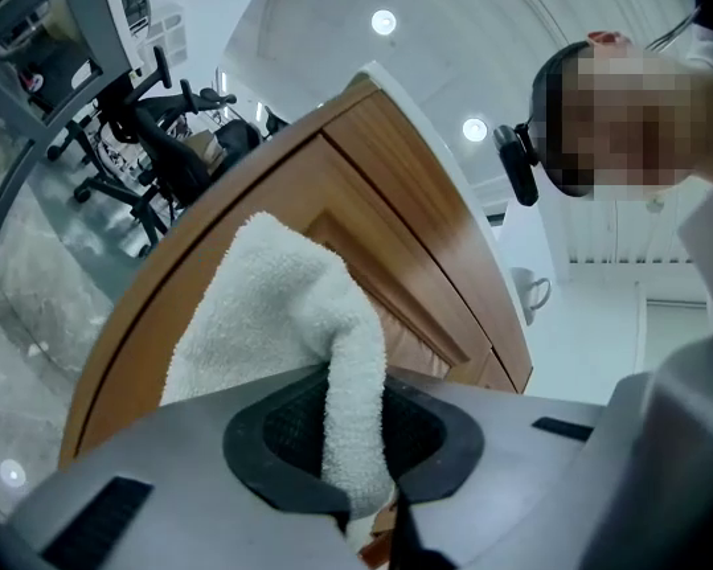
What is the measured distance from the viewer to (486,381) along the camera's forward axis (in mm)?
226

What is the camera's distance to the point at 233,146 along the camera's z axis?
0.950m

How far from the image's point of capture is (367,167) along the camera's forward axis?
0.119 meters

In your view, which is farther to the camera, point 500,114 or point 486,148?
point 486,148

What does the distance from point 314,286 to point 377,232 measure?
6.0 centimetres

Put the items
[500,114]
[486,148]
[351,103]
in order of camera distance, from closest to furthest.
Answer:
[351,103]
[500,114]
[486,148]

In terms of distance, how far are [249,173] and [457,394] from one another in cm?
14.3

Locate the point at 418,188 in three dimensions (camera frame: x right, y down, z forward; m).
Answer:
(0.050, -0.076, 0.144)

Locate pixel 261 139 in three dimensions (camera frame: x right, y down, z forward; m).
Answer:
(-0.469, -0.714, 0.774)

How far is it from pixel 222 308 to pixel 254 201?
0.057 meters

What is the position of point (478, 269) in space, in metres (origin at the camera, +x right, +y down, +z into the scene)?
(0.129, -0.015, 0.194)

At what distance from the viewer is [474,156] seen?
3868 mm

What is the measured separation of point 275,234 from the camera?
9.0 cm

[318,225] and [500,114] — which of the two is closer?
[318,225]

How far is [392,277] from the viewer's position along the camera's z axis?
5.42 inches

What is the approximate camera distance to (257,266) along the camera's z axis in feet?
0.286

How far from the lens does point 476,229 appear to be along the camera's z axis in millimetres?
190

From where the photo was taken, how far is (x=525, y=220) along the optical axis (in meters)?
3.298

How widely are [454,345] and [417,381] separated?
0.380ft

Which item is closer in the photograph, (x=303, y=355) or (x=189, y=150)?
(x=303, y=355)

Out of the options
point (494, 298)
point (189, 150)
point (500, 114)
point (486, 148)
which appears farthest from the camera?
point (486, 148)
